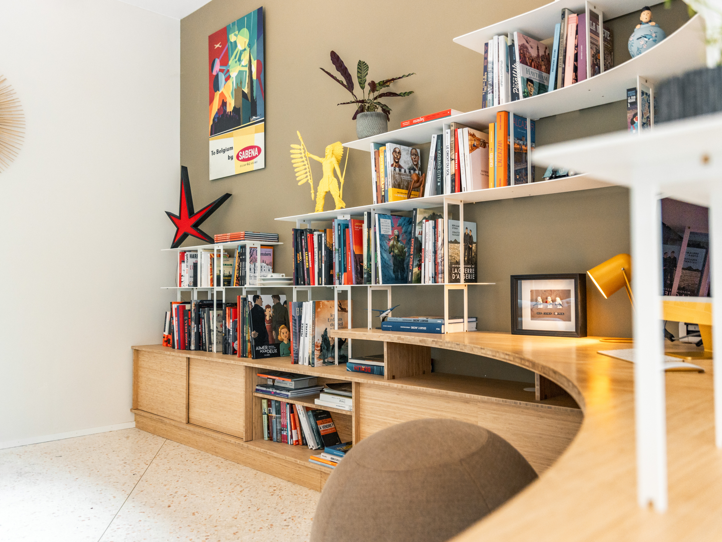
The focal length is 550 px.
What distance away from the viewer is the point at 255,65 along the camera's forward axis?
372 centimetres

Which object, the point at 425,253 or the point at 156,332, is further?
the point at 156,332

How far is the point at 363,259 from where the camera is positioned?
2.72 meters

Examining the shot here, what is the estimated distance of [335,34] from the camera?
3199 millimetres

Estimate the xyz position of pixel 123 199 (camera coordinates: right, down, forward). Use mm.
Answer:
(-1729, -517, 4067)

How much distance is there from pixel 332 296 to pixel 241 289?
89 cm

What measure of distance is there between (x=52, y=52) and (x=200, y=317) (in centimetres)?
209

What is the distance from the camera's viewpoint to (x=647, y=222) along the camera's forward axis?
48cm

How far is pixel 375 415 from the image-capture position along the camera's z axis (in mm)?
2298

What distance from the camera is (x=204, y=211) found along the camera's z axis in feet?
12.9

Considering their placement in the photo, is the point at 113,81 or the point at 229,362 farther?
the point at 113,81

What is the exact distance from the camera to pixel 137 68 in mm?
4187

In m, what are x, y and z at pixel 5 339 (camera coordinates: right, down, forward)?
(-2.25, 0.43, 3.54)

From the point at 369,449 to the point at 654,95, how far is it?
1.50 metres

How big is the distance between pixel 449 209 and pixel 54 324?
9.17ft

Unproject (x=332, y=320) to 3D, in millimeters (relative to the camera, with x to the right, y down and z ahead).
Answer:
(-149, 260, 2911)

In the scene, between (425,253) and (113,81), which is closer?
(425,253)

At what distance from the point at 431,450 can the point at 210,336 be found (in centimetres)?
274

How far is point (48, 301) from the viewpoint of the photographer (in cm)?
371

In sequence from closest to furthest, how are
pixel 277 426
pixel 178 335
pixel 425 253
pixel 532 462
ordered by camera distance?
pixel 532 462 → pixel 425 253 → pixel 277 426 → pixel 178 335

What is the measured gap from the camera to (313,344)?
2.83 metres

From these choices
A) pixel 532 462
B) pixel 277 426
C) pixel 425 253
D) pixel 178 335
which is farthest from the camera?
pixel 178 335

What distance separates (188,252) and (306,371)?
170cm
